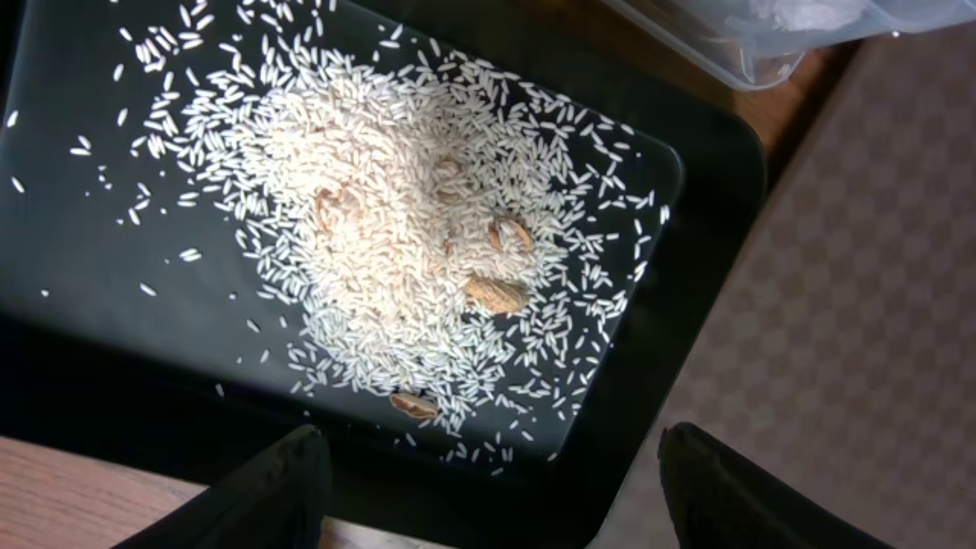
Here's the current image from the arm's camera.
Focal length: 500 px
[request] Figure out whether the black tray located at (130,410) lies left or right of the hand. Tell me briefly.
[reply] I'm going with left.
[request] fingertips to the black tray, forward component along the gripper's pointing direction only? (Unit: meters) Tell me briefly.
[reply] That'd be 0.072m.
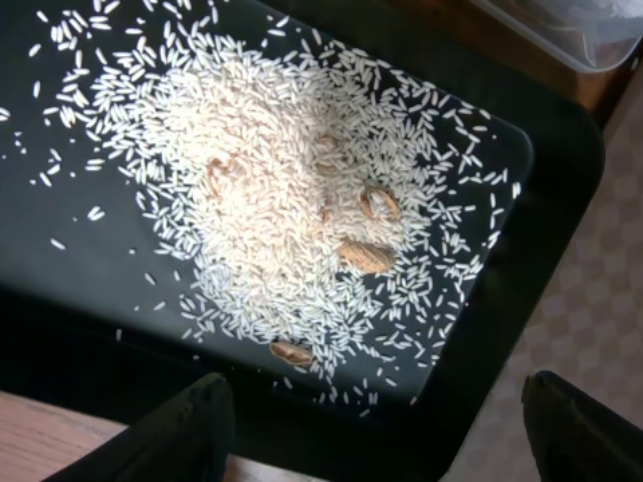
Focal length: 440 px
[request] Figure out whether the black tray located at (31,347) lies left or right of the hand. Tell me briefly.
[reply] I'm going with left.
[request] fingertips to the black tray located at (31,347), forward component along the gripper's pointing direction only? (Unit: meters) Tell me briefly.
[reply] That'd be 0.073m.
